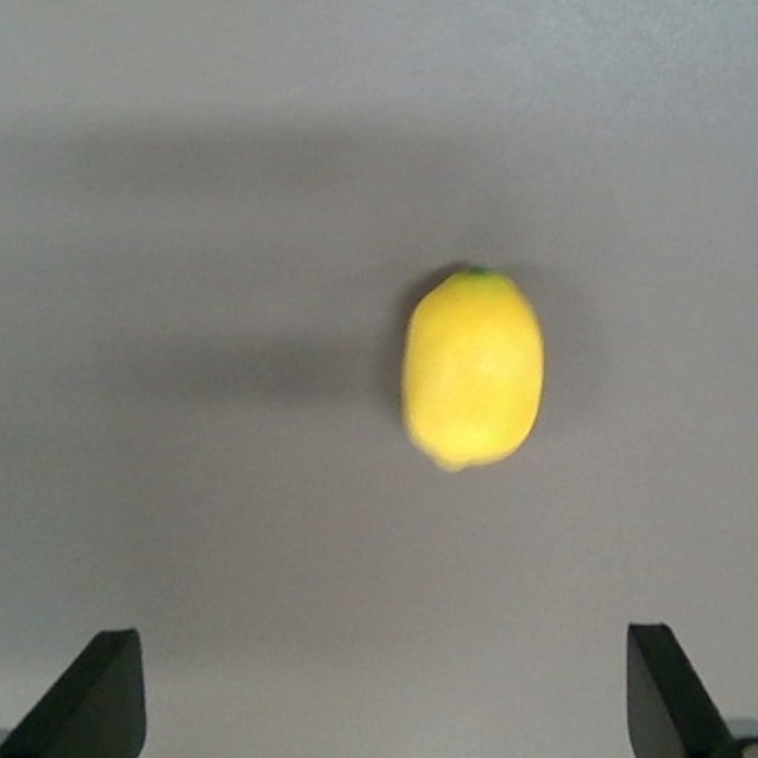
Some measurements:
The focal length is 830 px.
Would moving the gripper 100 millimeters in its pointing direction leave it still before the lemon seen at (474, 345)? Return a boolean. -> True
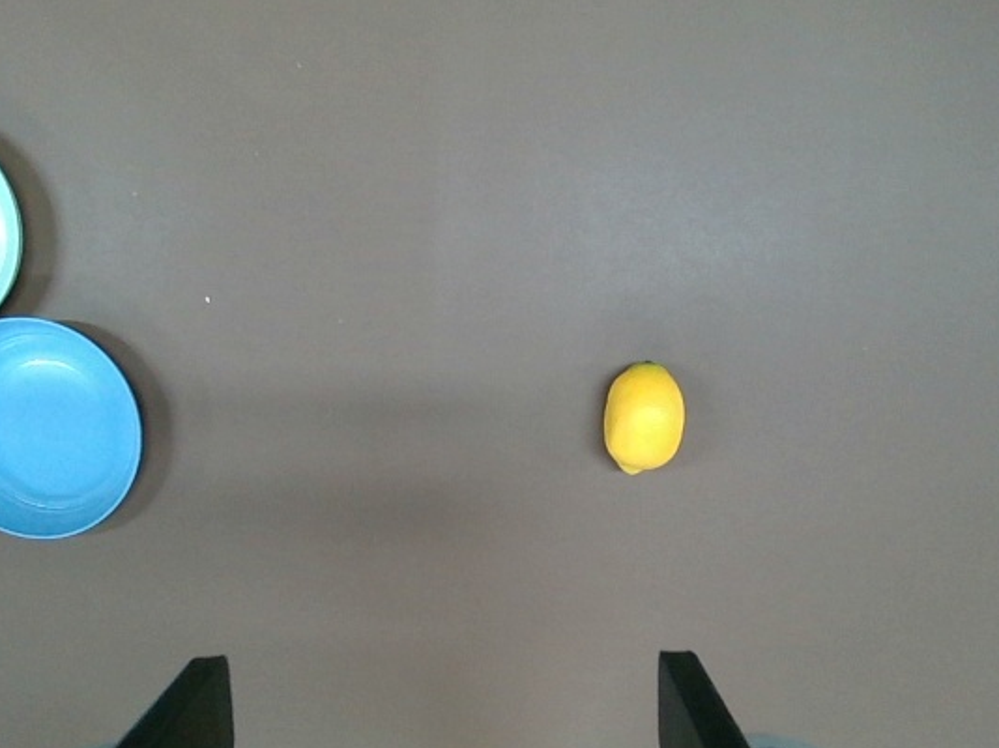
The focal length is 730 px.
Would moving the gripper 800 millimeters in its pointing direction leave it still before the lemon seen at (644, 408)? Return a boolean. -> False
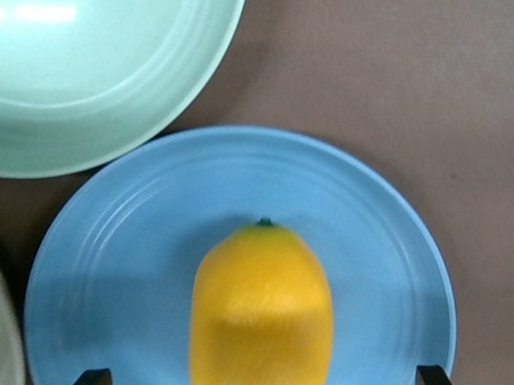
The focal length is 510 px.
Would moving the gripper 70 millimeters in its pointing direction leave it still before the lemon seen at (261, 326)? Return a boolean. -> False
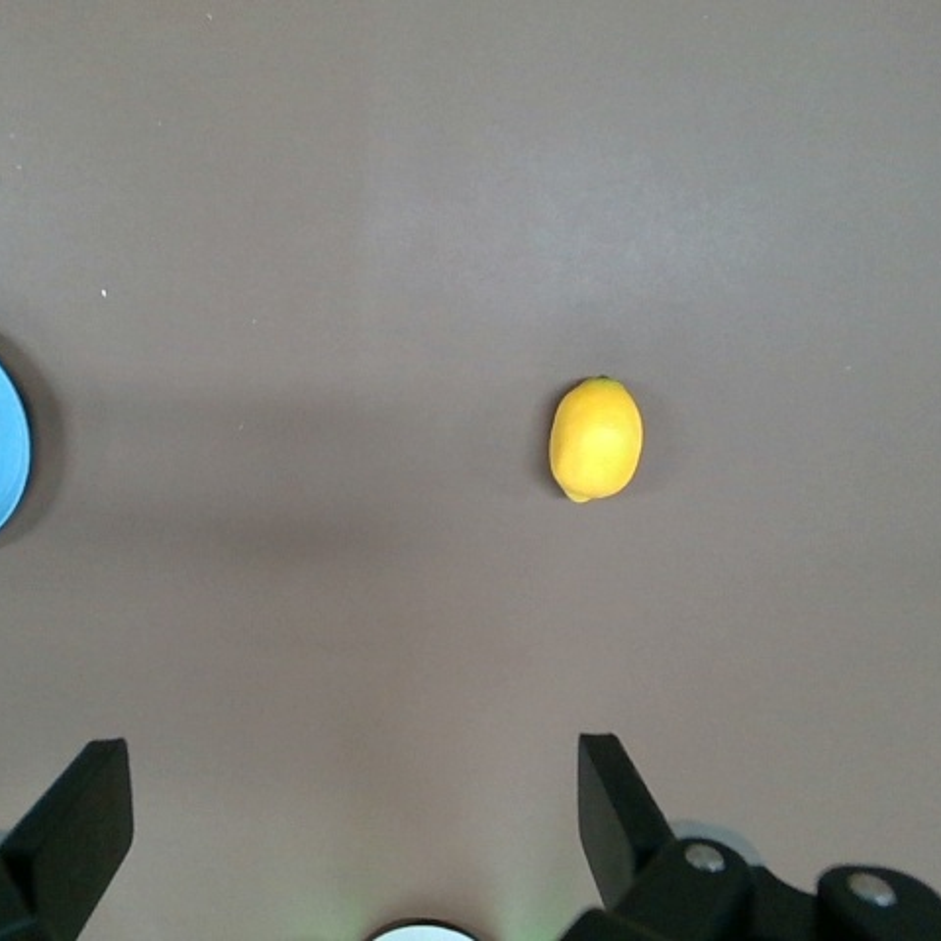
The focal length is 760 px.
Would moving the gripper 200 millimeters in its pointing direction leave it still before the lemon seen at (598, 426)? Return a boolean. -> True
